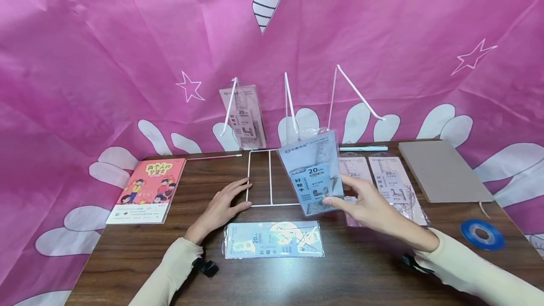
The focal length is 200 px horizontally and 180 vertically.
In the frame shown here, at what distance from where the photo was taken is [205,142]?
2.046 feet

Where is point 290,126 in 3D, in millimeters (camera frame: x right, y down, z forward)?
(66, -85, 571)

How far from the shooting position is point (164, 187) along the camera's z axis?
582 mm

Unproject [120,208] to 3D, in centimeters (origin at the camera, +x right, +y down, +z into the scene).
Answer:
(-41.4, 17.0, 55.0)

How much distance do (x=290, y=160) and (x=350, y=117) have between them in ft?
1.155

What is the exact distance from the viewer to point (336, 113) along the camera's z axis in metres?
0.534

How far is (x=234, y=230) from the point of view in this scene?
1.561 feet

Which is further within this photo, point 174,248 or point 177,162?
point 177,162

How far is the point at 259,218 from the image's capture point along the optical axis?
1.651ft

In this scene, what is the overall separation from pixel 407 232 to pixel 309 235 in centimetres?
21.1

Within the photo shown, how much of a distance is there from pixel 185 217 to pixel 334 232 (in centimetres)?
38.6

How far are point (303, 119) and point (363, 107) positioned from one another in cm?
16.2

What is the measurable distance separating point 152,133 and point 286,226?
0.491 meters

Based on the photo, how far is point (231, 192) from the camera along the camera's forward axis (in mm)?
514

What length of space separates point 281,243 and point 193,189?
0.301 meters

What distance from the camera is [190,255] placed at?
0.402m

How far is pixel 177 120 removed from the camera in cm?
53.5

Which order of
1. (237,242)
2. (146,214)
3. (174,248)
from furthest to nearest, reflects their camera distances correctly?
1. (146,214)
2. (237,242)
3. (174,248)

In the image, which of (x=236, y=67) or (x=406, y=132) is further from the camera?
(x=406, y=132)

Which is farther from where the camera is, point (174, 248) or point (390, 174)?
point (390, 174)

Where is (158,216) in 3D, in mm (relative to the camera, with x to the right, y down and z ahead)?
(-291, 186, 521)

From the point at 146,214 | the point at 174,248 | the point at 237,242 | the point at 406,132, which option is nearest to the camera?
the point at 174,248

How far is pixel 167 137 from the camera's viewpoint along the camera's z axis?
0.600 m
